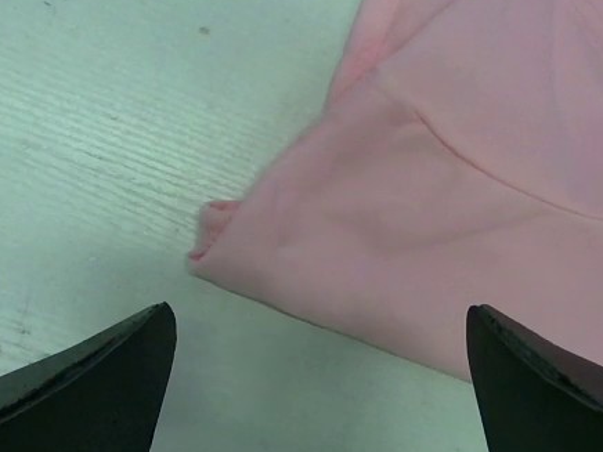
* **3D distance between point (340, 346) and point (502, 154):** 4 inches
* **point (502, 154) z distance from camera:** 9 inches
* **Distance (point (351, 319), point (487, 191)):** 3 inches
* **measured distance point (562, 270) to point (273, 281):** 5 inches
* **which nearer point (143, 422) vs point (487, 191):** point (143, 422)
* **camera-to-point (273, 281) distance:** 8 inches
